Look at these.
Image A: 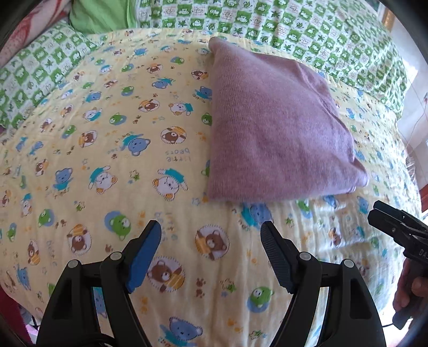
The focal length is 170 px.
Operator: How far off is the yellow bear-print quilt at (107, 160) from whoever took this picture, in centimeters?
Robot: Approx. 15.8 cm
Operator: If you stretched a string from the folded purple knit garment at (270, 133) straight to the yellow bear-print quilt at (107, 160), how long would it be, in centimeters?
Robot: Approx. 17.5 cm
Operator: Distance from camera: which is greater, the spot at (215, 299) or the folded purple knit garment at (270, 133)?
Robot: The folded purple knit garment at (270, 133)
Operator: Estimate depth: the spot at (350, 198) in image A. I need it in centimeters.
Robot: Approx. 18.6 cm
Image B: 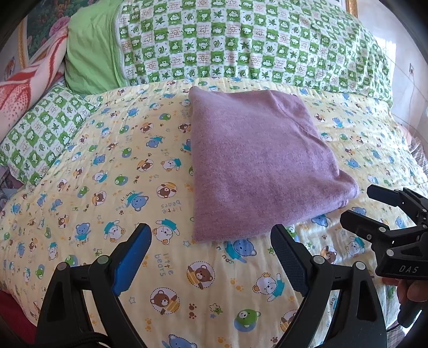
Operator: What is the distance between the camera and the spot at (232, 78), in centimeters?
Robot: Approx. 41.1 cm
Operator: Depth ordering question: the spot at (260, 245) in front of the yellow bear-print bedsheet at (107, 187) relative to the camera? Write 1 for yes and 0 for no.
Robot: 1
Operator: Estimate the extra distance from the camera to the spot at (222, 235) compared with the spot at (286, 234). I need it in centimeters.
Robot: Approx. 6.9 cm
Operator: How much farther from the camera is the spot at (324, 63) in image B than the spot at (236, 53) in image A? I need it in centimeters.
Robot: 17.2 cm
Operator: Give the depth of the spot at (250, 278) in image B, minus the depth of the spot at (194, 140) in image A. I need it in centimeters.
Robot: -4.3 cm
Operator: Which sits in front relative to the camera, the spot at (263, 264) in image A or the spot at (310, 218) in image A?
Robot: The spot at (263, 264) in image A
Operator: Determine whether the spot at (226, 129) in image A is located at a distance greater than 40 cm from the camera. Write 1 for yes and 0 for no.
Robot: 0
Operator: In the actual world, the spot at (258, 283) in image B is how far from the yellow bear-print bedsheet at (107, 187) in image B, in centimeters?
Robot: Approx. 26.1 cm
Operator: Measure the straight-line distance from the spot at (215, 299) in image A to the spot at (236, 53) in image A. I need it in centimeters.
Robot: Approx. 28.2 cm
